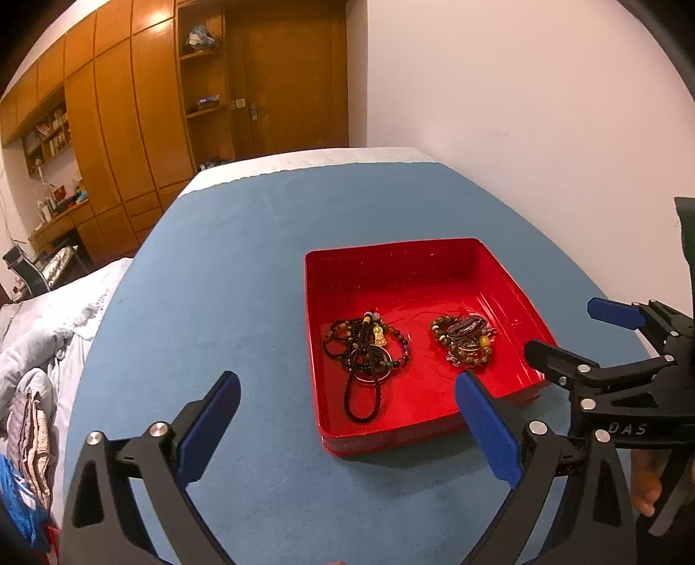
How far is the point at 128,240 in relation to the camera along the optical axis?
175.0cm

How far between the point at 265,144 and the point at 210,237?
7.054 ft

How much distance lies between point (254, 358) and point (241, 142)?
2480 millimetres

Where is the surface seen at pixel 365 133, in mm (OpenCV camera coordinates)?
(149, -1263, 1803)

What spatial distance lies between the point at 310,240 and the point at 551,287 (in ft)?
1.486

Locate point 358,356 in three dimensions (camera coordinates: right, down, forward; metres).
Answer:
(0.013, 0.067, 0.287)

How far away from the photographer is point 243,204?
0.604 meters

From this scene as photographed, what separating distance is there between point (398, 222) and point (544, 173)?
0.457 m

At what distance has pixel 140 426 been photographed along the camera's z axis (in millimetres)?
213

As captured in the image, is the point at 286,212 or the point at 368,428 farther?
the point at 286,212

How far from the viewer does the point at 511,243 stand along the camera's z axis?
475 millimetres

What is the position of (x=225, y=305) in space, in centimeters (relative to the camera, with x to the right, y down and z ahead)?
(-17.5, 1.5, 35.5)

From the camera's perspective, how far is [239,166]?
2.974 feet

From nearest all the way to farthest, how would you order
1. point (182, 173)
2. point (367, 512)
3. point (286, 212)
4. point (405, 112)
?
point (367, 512) < point (286, 212) < point (405, 112) < point (182, 173)

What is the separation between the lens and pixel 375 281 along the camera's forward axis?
0.375 m

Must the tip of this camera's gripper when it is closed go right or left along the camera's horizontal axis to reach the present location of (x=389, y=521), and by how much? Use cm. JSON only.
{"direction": "right", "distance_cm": 3.7}

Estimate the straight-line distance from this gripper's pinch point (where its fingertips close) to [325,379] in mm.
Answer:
155

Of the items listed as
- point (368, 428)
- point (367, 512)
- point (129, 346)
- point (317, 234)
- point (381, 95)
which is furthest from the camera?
point (381, 95)

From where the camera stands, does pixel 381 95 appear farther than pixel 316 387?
Yes

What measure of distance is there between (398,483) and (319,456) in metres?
0.077

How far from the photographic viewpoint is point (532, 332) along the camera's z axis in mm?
256

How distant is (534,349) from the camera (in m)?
0.125

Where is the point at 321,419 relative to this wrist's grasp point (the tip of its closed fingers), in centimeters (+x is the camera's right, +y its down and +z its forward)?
(-1.9, 6.0, 5.8)

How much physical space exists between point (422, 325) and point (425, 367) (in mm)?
62

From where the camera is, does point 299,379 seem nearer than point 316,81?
Yes

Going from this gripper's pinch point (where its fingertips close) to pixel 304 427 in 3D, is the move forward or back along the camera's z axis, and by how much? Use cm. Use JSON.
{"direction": "forward", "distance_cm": 10.3}

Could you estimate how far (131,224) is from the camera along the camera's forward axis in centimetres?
167.4
